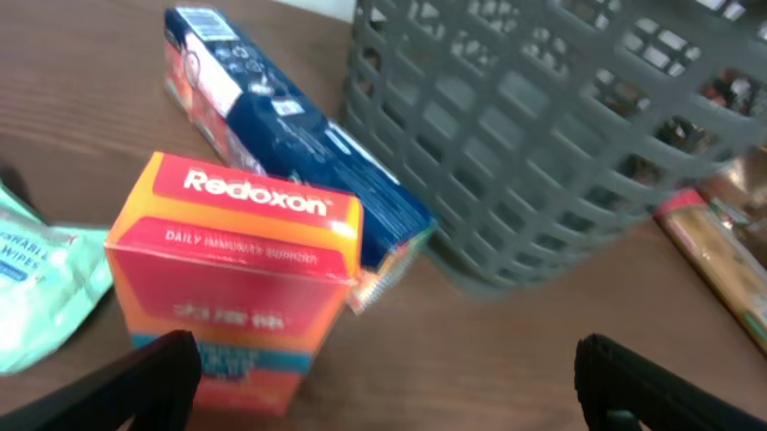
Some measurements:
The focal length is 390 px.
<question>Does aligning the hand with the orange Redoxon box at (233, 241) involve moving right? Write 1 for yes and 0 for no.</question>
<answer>0</answer>
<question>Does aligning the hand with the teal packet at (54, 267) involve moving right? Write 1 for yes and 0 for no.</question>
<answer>0</answer>
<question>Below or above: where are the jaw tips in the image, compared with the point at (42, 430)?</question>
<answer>above</answer>
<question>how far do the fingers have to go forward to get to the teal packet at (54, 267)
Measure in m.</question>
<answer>0.086 meters</answer>
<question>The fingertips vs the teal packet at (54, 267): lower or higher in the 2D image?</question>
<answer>lower</answer>
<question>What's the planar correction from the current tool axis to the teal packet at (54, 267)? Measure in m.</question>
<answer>left 0.161 meters; down 0.033 meters</answer>
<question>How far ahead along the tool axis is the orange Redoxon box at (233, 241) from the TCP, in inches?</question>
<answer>1.0 inches</answer>
